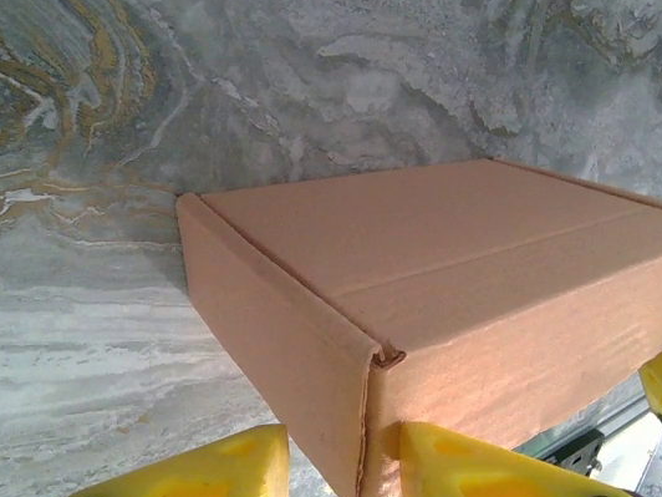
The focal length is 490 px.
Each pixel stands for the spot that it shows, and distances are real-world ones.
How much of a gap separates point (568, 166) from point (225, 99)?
20.5 centimetres

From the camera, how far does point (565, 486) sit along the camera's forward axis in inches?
2.49

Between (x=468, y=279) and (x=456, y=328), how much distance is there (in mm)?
21

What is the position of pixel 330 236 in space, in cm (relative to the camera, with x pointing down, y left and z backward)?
(-0.3, 0.0, -13.0)

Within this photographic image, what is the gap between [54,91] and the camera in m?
0.13

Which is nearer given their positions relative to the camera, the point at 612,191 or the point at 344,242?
the point at 344,242

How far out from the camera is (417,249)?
0.12 m

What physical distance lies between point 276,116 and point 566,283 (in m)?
0.10

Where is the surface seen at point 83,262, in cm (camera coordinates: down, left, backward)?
(0.4, 7.5, -14.8)

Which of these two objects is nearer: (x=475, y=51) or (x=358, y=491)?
(x=358, y=491)

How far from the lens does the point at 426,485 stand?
66 millimetres

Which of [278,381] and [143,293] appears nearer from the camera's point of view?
[278,381]

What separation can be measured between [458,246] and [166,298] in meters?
0.10

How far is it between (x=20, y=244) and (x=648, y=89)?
332 millimetres

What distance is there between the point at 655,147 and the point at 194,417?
0.33 meters

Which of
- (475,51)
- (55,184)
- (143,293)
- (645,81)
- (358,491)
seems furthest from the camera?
(645,81)

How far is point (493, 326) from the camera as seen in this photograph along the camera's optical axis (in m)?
0.09

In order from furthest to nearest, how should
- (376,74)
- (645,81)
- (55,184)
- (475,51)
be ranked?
(645,81) → (475,51) → (376,74) → (55,184)

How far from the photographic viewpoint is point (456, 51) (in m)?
0.20

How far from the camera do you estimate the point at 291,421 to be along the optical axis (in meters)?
0.11

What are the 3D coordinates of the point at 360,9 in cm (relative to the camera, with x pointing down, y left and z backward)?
(-8.2, -1.0, -16.9)

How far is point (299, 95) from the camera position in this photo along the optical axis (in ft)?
0.55

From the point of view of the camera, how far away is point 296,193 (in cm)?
16.4
